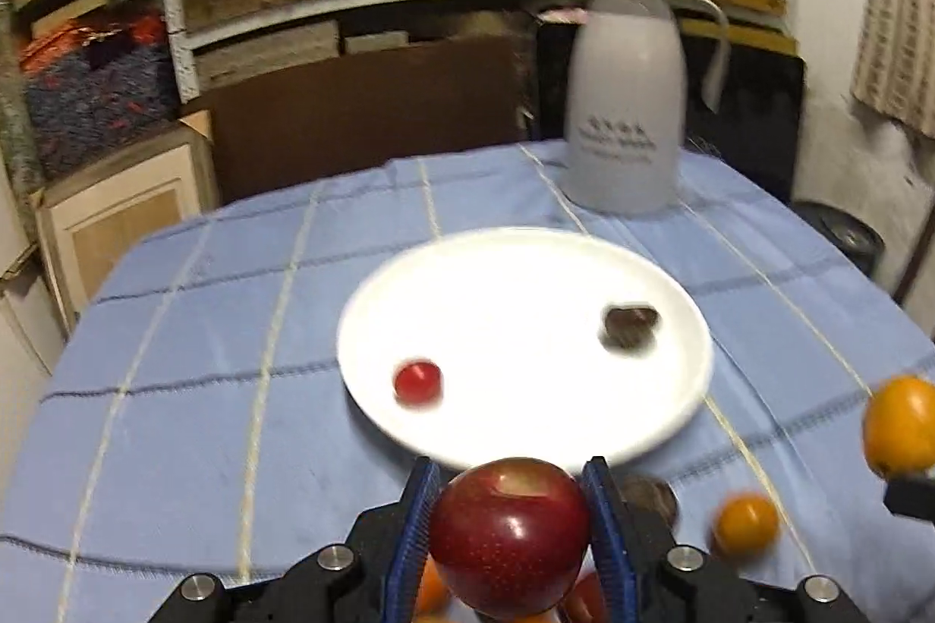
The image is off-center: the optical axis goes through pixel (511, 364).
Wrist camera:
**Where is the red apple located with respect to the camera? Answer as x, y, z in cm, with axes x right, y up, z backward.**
(0.0, -3.8, -9.2)

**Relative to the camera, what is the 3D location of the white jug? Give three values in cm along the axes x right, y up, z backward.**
(12.3, 25.9, -43.1)

